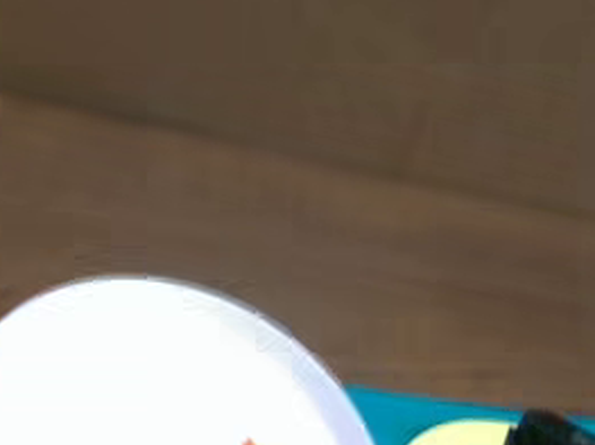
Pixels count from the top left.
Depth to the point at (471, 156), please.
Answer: 0.715 m
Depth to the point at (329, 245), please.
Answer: 0.548 m
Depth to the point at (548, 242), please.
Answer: 0.675 m
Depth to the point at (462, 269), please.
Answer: 0.583 m
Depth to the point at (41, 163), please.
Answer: 0.506 m
